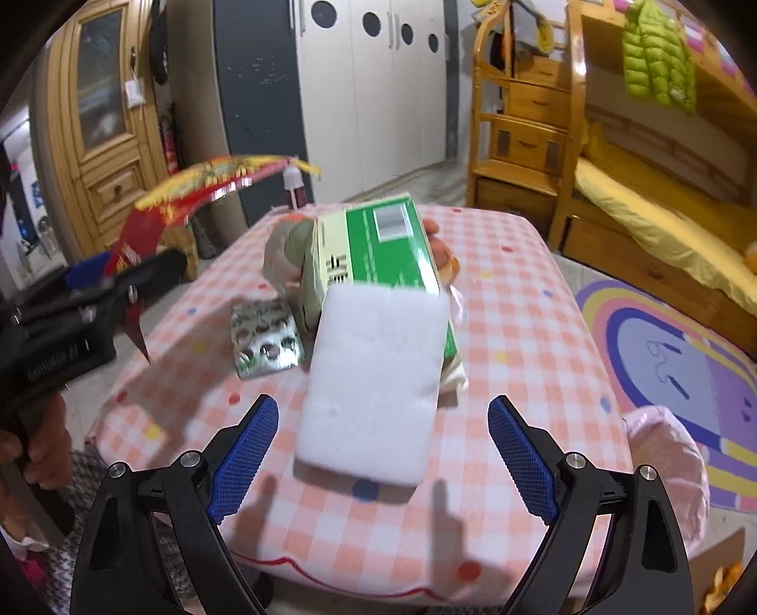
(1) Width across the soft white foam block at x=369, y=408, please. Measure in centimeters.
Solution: About 7 centimeters, judging by the image.
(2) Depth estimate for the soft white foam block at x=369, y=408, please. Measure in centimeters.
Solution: Depth: 14 centimeters.
